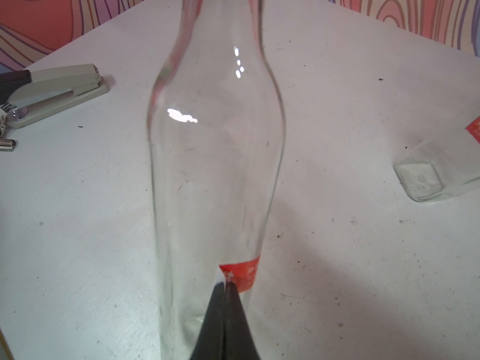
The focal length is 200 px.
Prompt: How far to the left or right of where the gripper is pointing is the bottle near [445, 179]?
Response: 27.0 cm right.

Prompt: How far must I push the gripper forward so the fingertips line up with the bottle near [445, 179]?
Response: 16.4 cm.

